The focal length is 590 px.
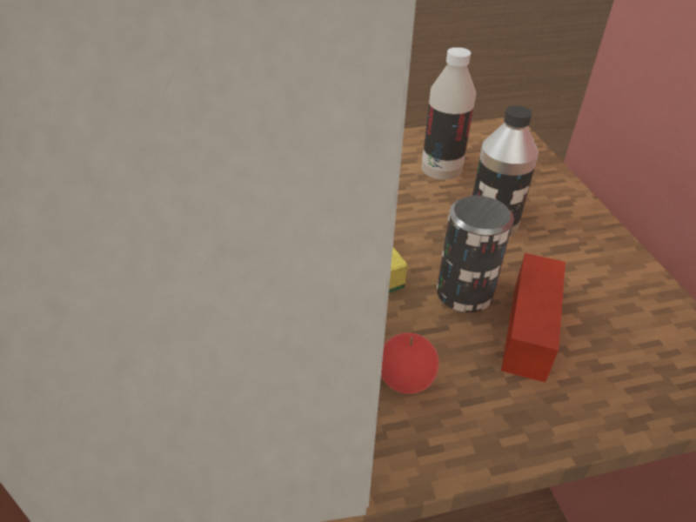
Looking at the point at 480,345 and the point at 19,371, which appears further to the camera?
the point at 480,345

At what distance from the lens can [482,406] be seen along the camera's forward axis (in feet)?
1.89

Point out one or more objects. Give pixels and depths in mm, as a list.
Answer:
- can [473, 252]: 604 mm
- bottle [508, 163]: 694 mm
- block [535, 318]: 593 mm

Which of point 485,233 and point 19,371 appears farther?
point 485,233

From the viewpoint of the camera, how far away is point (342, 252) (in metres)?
0.29

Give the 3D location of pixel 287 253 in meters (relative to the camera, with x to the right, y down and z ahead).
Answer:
(-0.030, -0.004, 0.286)

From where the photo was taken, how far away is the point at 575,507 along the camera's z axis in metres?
1.28

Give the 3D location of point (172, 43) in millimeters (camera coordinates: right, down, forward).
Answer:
(-63, -79, 211)

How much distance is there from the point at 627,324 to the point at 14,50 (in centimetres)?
64.3

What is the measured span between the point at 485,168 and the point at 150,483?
514 millimetres

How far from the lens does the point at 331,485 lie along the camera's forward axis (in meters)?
0.45

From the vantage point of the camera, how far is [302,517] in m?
0.48

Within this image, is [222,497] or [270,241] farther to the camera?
[222,497]

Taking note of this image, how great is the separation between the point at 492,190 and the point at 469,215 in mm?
140

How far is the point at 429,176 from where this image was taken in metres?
0.87

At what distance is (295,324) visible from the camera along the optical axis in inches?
12.64

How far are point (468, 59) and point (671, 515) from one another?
0.82 meters

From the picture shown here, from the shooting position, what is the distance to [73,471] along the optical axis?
38.1 centimetres
